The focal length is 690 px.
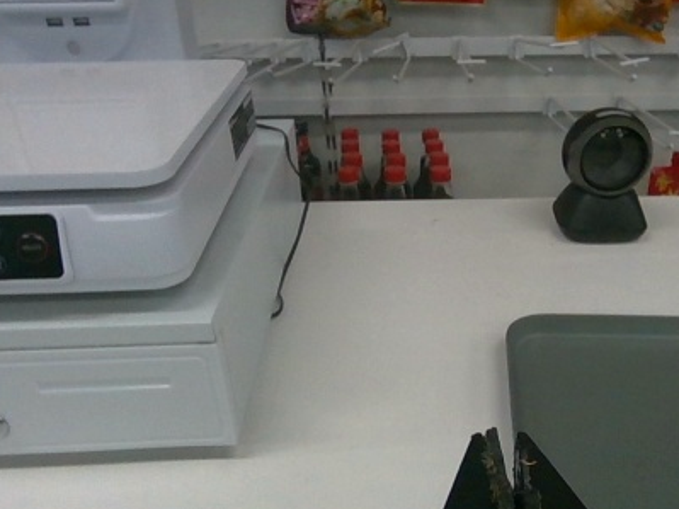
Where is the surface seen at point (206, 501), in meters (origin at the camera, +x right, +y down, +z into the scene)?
(-0.080, 0.150, 0.420)

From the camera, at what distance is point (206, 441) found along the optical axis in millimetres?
442

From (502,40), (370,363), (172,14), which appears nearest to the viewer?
(370,363)

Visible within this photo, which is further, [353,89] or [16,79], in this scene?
[353,89]

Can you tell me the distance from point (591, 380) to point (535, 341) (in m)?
0.063

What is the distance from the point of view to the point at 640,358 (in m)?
0.509

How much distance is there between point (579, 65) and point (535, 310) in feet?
2.411

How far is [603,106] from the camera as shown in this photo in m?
1.196

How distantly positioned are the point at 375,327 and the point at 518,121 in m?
0.770

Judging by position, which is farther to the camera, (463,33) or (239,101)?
(463,33)

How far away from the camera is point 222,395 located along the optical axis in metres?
0.426

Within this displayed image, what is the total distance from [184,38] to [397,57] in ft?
1.755

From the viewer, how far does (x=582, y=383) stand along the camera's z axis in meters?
0.486

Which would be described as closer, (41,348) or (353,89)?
(41,348)

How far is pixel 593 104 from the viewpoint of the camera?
119.8 centimetres

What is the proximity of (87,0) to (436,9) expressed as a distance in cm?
65.5

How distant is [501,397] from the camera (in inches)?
19.12

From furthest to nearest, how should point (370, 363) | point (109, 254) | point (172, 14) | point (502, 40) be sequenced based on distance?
point (502, 40)
point (172, 14)
point (370, 363)
point (109, 254)

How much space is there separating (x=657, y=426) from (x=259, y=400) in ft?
0.926

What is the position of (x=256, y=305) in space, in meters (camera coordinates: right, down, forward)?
(-0.061, 0.039, 0.523)

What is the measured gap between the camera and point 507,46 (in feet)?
3.801

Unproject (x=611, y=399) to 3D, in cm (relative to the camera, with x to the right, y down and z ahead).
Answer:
(19.5, 10.4, 46.7)

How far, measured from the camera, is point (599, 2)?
1.082 m
